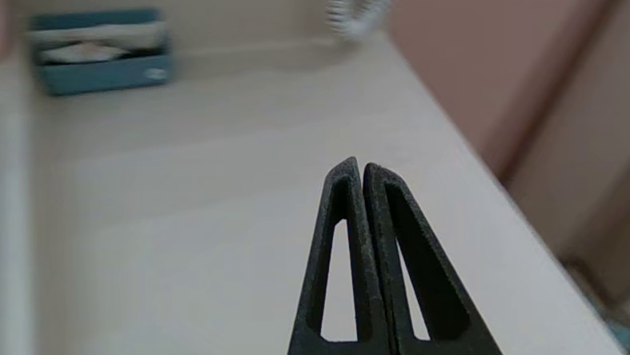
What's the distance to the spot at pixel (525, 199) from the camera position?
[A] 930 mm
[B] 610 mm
A
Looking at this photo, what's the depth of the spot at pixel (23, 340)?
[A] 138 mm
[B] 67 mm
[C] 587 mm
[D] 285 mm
D
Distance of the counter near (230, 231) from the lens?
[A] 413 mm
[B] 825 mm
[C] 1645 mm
A
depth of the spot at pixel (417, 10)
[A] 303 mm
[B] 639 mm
B
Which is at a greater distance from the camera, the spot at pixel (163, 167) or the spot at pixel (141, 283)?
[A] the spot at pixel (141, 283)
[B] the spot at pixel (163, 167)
B
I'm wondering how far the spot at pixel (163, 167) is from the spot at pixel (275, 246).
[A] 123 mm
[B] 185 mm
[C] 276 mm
A
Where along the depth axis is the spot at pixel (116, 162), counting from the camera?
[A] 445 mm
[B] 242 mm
A
